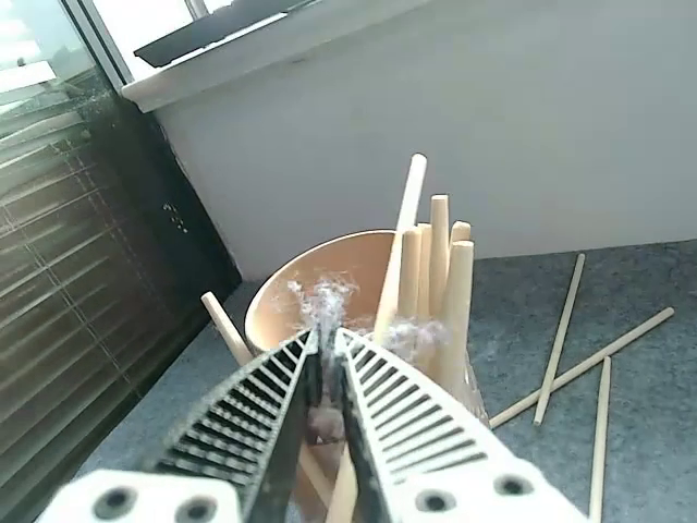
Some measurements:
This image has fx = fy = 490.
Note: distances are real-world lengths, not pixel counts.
The vector from the spot at (586, 313) to the spot at (93, 259) has a length of 49.3 cm.
Between the spot at (465, 161) and the spot at (627, 343), the distance is 20.9 cm.
In this image, the depth of the spot at (93, 259) is roughly 54.7 cm.
